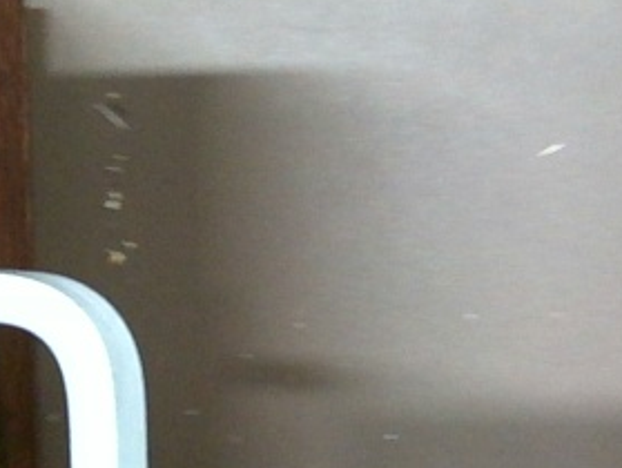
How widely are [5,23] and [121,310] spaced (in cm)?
12.5

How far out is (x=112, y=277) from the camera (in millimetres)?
292

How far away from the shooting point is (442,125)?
0.876ft

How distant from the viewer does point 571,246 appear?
0.257 m

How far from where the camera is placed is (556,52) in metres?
0.259

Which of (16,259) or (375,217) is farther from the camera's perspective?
(375,217)

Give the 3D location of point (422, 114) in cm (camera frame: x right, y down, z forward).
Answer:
(3.5, -3.6, 26.9)

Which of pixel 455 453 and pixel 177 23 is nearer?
pixel 455 453

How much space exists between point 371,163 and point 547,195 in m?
0.055

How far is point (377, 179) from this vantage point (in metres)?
0.272

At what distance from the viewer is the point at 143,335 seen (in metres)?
0.289

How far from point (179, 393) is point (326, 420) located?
0.164 feet

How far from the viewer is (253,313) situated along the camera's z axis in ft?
0.921

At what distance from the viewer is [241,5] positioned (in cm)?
28.2

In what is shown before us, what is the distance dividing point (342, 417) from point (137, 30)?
138mm

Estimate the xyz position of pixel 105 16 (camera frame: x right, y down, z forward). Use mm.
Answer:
(-63, -67, 293)

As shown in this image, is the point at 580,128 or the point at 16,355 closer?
the point at 16,355

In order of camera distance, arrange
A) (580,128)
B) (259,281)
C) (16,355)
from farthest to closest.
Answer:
(259,281) > (580,128) > (16,355)

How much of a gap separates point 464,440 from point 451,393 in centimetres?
1.6

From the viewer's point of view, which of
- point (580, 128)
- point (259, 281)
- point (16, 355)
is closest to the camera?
point (16, 355)

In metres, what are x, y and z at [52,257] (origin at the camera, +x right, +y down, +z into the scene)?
(-0.084, 0.009, 0.297)

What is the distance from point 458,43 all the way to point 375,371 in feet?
0.339

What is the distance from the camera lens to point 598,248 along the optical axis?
0.255 metres
